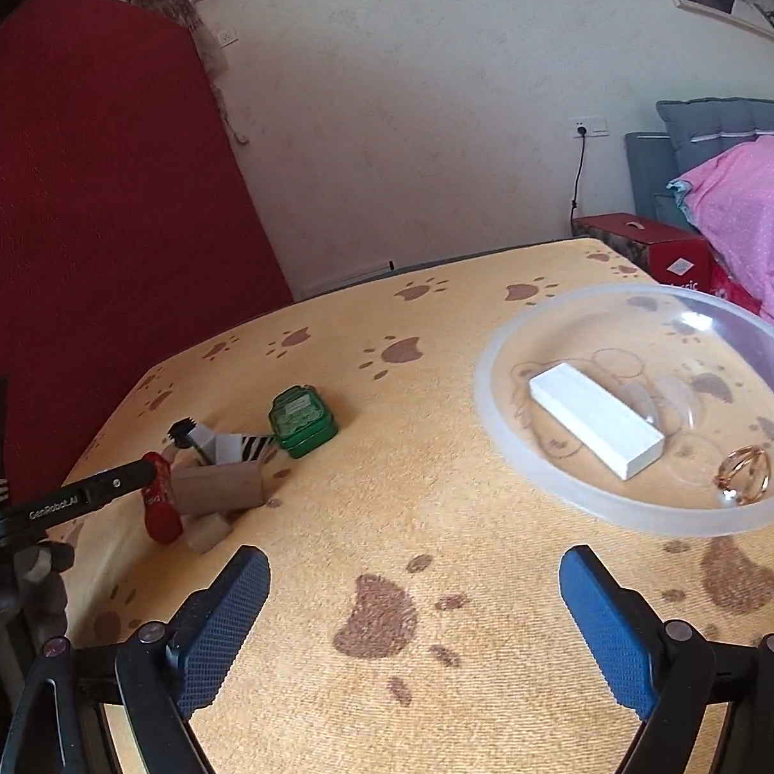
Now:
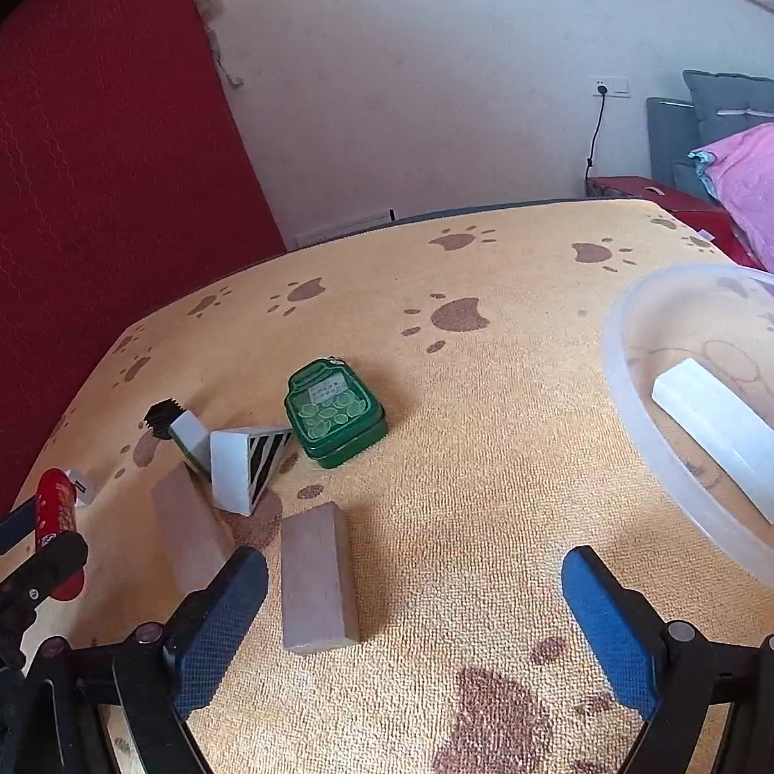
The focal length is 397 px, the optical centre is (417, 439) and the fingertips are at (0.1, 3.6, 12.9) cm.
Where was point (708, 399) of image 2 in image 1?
[574, 392]
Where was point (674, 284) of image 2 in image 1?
[572, 307]
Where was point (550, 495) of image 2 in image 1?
[437, 465]
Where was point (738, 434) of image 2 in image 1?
[596, 415]
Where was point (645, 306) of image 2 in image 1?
[541, 328]
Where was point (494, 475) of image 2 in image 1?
[401, 455]
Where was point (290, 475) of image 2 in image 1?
[270, 464]
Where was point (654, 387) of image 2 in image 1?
[531, 388]
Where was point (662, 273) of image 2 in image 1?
[552, 299]
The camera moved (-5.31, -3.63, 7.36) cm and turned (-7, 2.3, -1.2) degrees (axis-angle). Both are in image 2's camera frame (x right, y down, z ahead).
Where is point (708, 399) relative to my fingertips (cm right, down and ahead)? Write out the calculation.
Match in image 1: (574, 392)
Lens distortion: too large to triangulate
Depth ≈ 14.8 cm
Right of the camera ≈ 13.6 cm
Down from the camera ≈ -1.9 cm
From the fingertips = (right, down, depth) − fingertips = (13.6, -1.9, 14.8) − (0.1, 3.6, 12.9) = (13.5, -5.5, 1.9) cm
Between the fingers? no
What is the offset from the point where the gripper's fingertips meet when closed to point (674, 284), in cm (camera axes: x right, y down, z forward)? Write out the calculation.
Match in image 1: (572, 307)
Lens distortion: too large to triangulate
Depth ≈ 19.0 cm
Right of the camera ≈ 15.7 cm
Down from the camera ≈ -9.4 cm
From the fingertips = (right, down, depth) − fingertips = (15.7, -9.4, 19.0) − (0.1, 3.6, 12.9) = (15.6, -13.0, 6.1) cm
Between the fingers? no
